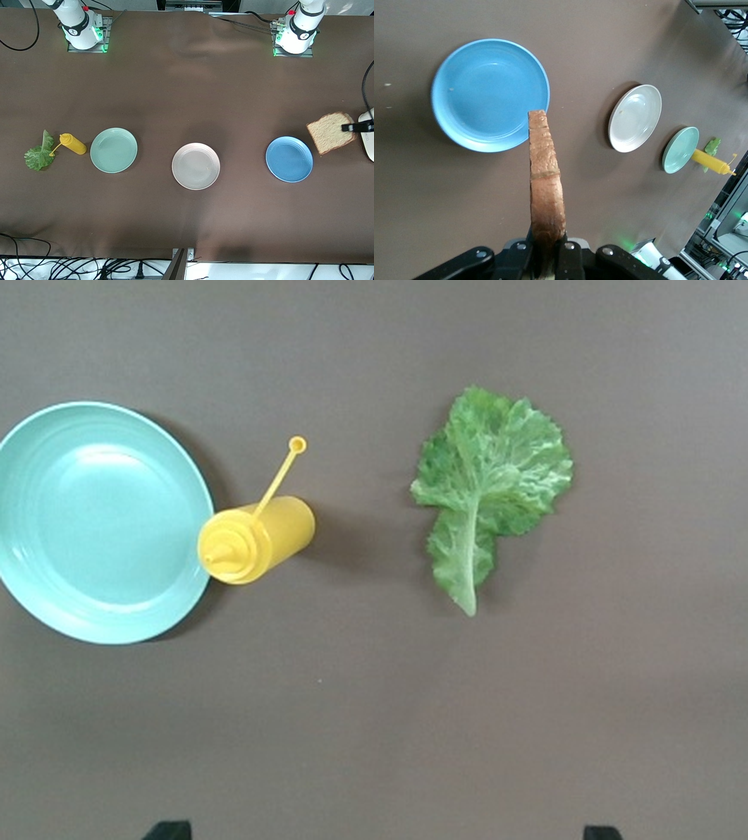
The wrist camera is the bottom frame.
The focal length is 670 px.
<question>distance camera the lettuce leaf @ 485,485</question>
<answer>52 cm</answer>
<question>please estimate depth for the spot at 671,821</question>
<answer>56 cm</answer>
<question>Can you tell how far the spot at 274,755 is from the camera?</question>
<answer>61 cm</answer>
<question>Looking at this photo, what's the depth of the spot at 394,589?</question>
<answer>57 cm</answer>
<question>Is the distance from the camera to the spot at 245,669 smaller than the distance from the camera to the spot at 640,284?</question>
<answer>no</answer>
<question>The spot at 353,354 is how far from the camera?</question>
<answer>54 cm</answer>
